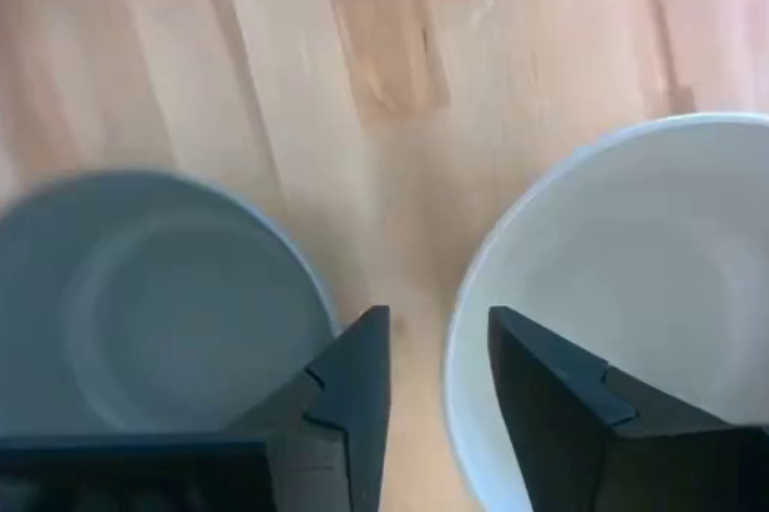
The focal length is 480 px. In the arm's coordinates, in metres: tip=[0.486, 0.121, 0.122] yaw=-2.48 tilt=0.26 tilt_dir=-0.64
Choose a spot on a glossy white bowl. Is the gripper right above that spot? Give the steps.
Glossy white bowl: pixel (673, 298)
Where the gripper would land: (446, 257)
Error right in the picture ≈ 0.107 m
Error up in the picture ≈ -0.019 m
Picture right, in the arm's axes = (cos(yaw), sin(yaw)) = (cos(-2.48), sin(-2.48)) = (-0.789, -0.614)
Picture up, in the arm's axes = (-sin(yaw), cos(yaw)) = (0.614, -0.789)
Move = error right × picture right + error up × picture up = 0.107 × (-0.789, -0.614) + (-0.019) × (0.614, -0.789) = (-0.096, -0.051) m
New position = tip + move = (0.486, 0.121) + (-0.096, -0.051) = (0.390, 0.070) m
Length of the move = √((-0.096)² + (-0.051)²) = 0.109 m
Lined up (within 0.02 m)? 0.109 ≥ 0.02, so no
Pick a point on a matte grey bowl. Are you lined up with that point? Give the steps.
Matte grey bowl: pixel (120, 320)
Where the gripper would land: (446, 257)
Error right in the picture ≈ -0.160 m
Error up in the picture ≈ -0.034 m
Picture right, in the arm's axes = (cos(yaw), sin(yaw)) = (cos(-2.48), sin(-2.48)) = (-0.789, -0.614)
Picture up, in the arm's axes = (-sin(yaw), cos(yaw)) = (0.614, -0.789)
Move = error right × picture right + error up × picture up = -0.160 × (-0.789, -0.614) + (-0.034) × (0.614, -0.789) = (0.105, 0.125) m
New position = tip + move = (0.486, 0.121) + (0.105, 0.125) = (0.591, 0.246) m
Length of the move = √(0.105² + 0.125²) = 0.163 m
Lined up (within 0.02 m)? 0.163 ≥ 0.02, so no
